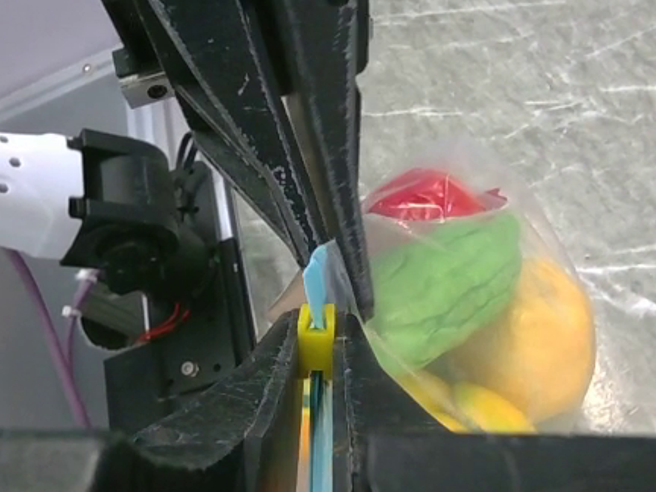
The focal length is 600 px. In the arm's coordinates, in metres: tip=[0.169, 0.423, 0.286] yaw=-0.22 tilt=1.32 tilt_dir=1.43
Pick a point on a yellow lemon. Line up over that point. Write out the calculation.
Yellow lemon: pixel (545, 360)
Spot straight below the gripper: (461, 451)
Error right in the picture: about 0.056 m
Error up in the picture: about 0.024 m
Picture right, in the arm's axes = (cos(yaw), sin(yaw)) = (cos(-0.22), sin(-0.22)) = (0.976, -0.218)
Picture up, in the arm's axes = (-sin(yaw), cos(yaw)) = (0.218, 0.976)
Move = error right * picture right + error up * picture up = 0.056 * (0.976, -0.218) + 0.024 * (0.218, 0.976) = (0.060, 0.011) m
New position = tip + move = (0.169, 0.423) + (0.060, 0.011) = (0.229, 0.434) m
Length of the move = sqrt(0.060^2 + 0.011^2) = 0.061 m
Lined up to begin with (within 0.02 m)? 0.061 >= 0.02, so no
